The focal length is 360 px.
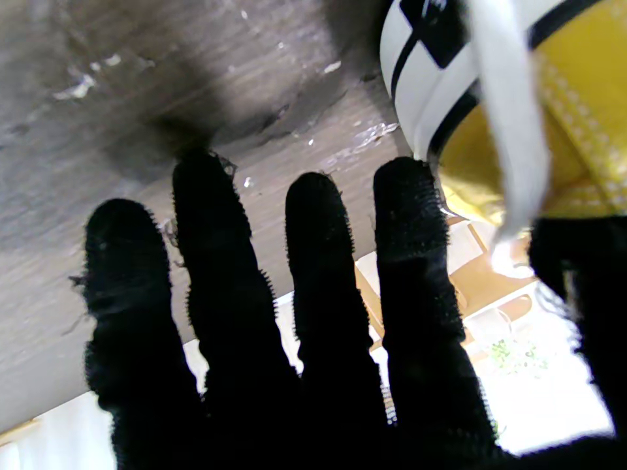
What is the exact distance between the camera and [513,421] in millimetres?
379

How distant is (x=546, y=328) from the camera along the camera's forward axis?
396 mm

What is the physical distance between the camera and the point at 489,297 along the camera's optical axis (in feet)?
1.345

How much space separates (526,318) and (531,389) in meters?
0.076

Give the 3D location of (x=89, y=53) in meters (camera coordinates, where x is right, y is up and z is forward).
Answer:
(-0.040, 0.032, 0.064)

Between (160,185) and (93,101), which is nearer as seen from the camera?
(93,101)

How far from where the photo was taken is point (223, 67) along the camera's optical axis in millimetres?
81

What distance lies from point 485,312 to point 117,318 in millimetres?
410

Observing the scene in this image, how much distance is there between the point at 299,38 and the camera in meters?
0.085

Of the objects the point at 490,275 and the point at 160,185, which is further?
the point at 490,275

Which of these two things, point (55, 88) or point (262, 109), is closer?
point (55, 88)

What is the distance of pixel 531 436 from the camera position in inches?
14.75

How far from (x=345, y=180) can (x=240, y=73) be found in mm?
110

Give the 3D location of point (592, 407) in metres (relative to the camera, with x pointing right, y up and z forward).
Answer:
(0.300, -0.185, 0.374)

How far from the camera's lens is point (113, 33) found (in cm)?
6.3

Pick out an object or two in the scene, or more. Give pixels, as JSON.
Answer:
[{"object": "blurred lace", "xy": [508, 130]}]

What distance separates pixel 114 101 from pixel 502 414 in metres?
0.453

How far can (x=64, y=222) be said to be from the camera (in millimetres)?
105
